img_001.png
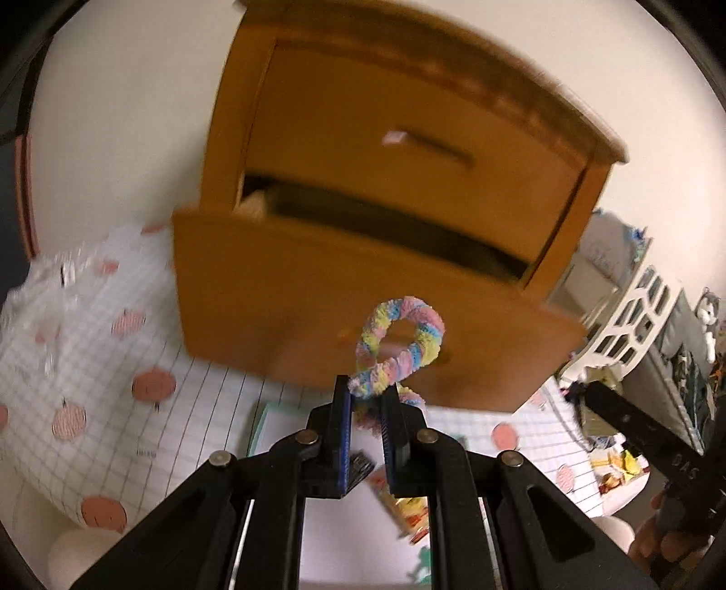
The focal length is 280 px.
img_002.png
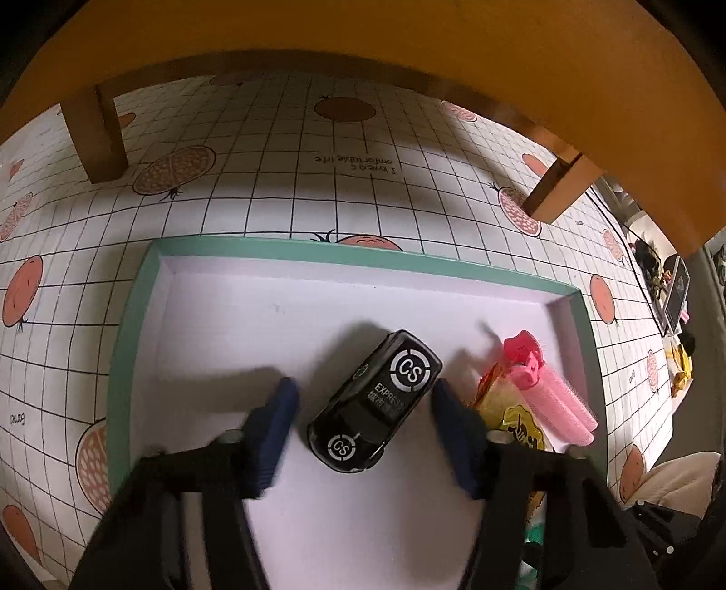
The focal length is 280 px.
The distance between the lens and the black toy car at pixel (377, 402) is 10.8 cm.
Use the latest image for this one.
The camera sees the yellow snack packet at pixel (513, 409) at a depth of 12.2 cm.
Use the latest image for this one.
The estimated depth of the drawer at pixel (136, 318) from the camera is 10.2 cm.
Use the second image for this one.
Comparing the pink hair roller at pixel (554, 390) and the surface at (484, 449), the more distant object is the pink hair roller at pixel (554, 390).
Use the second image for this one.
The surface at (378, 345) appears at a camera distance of 14.8 cm.
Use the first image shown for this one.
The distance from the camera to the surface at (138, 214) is 59.3 cm.
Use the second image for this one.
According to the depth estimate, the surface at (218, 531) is 4.1 cm from the camera.
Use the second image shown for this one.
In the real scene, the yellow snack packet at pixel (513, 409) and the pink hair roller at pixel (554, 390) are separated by 4.5 cm, point to point.
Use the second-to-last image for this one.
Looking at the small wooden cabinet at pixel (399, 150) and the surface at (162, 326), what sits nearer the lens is the small wooden cabinet at pixel (399, 150).
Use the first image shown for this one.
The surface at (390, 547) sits 24.7 cm from the camera.
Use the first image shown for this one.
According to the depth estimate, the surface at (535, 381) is 26.2 cm from the camera.
